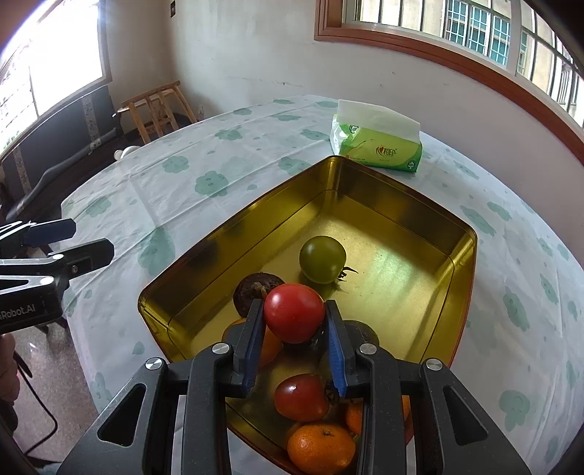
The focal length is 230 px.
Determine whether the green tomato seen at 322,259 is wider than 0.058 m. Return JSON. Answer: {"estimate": false}
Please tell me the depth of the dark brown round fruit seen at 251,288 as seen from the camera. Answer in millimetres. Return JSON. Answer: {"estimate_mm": 150}
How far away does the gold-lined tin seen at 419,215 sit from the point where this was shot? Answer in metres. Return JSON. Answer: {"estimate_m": 0.203}
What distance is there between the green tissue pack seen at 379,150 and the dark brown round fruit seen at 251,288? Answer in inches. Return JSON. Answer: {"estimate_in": 10.2}
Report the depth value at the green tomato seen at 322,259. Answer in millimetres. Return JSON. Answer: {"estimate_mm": 166}
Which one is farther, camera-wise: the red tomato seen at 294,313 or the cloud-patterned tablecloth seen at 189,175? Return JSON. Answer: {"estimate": "cloud-patterned tablecloth"}
